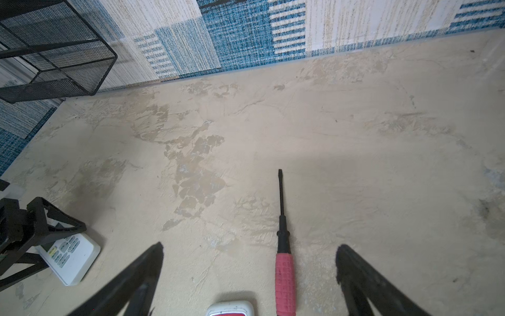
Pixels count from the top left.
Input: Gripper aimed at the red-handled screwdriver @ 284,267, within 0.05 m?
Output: No
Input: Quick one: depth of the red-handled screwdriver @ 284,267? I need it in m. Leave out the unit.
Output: 0.196
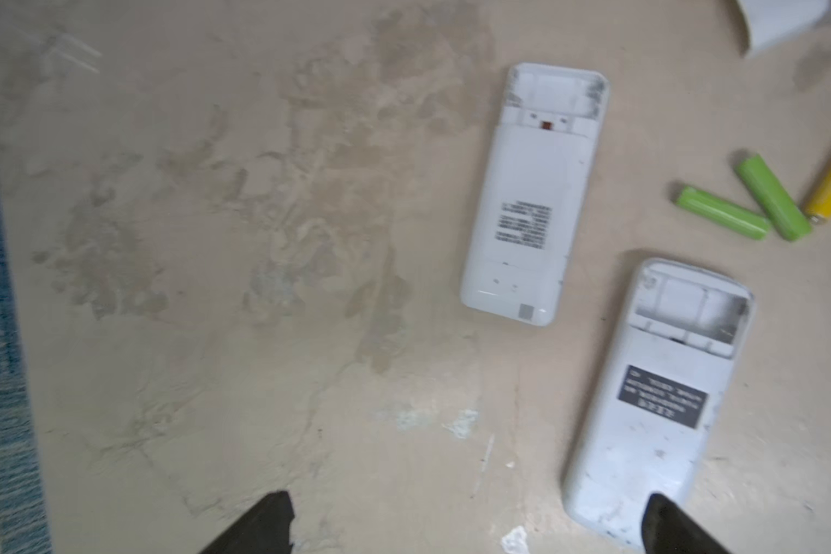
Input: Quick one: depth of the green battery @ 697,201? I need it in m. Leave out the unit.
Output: 0.182
